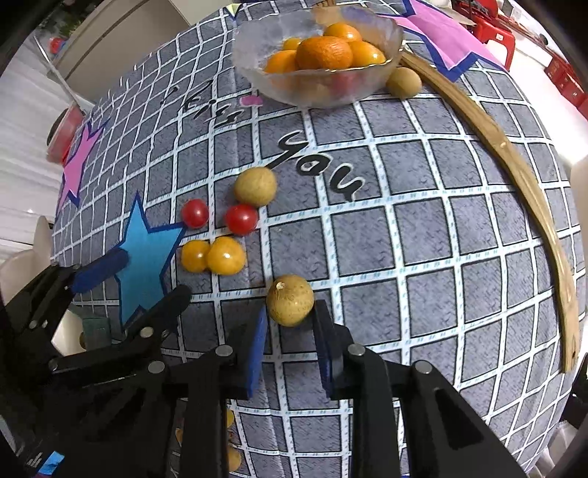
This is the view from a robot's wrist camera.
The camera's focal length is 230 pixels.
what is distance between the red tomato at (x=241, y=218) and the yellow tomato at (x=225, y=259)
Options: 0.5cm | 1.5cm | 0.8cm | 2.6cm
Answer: 2.6cm
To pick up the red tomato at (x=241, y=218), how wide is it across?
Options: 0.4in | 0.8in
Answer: 0.8in
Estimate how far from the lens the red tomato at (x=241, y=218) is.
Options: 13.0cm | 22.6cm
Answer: 13.0cm
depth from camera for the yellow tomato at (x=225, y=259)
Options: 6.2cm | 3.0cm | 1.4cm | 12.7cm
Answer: 12.7cm
